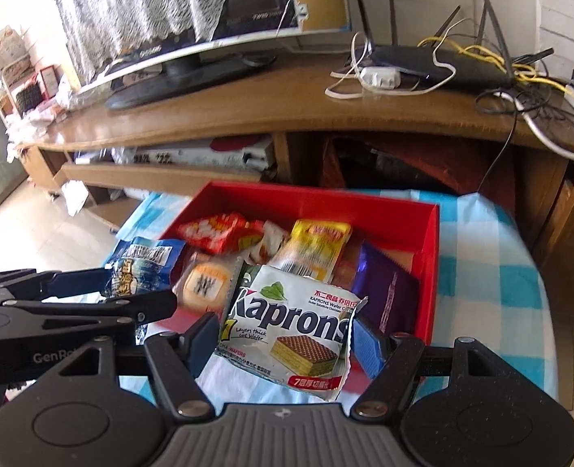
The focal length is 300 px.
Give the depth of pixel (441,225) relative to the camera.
Maybe 34.8 cm.

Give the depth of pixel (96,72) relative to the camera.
Maybe 66.5 cm.

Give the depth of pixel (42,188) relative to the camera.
Maybe 115.1 cm.

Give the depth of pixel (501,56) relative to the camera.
Maybe 36.0 cm.

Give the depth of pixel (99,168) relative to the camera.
Maybe 58.8 cm.

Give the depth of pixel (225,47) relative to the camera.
Maybe 73.4 cm.

